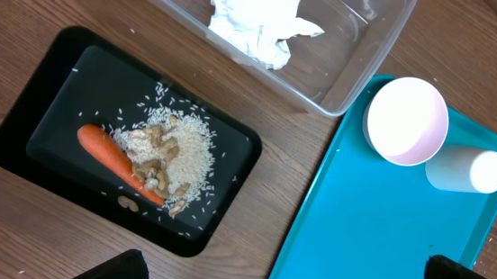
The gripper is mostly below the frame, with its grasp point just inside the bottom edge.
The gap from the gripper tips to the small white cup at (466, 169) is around 14.9 inches.
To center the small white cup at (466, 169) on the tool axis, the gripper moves 9.4 inches right and 4.2 inches down.
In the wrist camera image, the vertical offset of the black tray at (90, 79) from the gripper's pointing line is 0.2 inches up.
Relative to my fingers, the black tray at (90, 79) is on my left.
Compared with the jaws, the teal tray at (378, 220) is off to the right.
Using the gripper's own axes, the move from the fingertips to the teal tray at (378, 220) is 5.6 inches right, 8.2 inches down and 11.7 inches forward.
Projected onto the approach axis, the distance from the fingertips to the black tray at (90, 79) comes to 12.1 inches.
